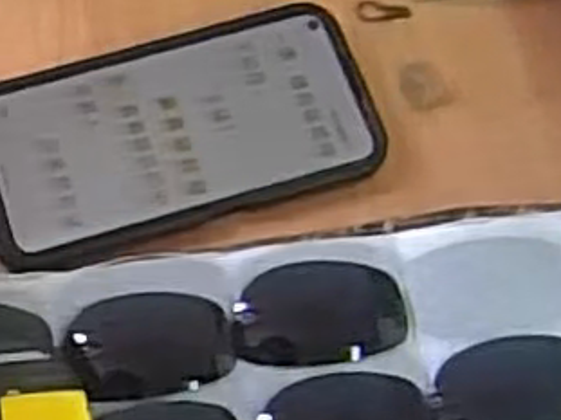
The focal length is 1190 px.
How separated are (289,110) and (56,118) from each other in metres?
0.096

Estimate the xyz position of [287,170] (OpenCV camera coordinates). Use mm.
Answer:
(3, -16, 485)

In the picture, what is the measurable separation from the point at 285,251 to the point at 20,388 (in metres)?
0.102

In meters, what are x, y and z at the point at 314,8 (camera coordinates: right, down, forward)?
(0.014, -0.086, 0.517)

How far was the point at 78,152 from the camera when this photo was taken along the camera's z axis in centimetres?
47.6

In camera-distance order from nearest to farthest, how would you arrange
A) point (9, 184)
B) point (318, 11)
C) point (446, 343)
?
point (446, 343)
point (9, 184)
point (318, 11)

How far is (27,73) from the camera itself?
491 millimetres

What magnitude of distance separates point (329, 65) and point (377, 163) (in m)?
0.046

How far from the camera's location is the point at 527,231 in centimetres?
41.4

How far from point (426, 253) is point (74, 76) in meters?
0.170

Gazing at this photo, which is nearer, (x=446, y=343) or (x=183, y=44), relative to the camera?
(x=446, y=343)

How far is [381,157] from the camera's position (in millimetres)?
503

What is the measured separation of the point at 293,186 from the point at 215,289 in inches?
4.26

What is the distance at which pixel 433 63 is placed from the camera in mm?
526

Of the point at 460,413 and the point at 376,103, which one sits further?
the point at 376,103

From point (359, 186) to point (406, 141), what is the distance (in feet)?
0.095

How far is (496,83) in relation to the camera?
52.6 centimetres

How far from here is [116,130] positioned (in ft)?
1.583

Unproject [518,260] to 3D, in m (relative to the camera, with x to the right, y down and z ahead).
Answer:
(0.076, 0.016, 0.406)

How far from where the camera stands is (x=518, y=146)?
0.513 meters

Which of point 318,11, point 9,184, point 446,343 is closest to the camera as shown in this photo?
point 446,343

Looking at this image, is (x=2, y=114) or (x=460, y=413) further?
(x=2, y=114)

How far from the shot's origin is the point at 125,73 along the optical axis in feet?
1.616
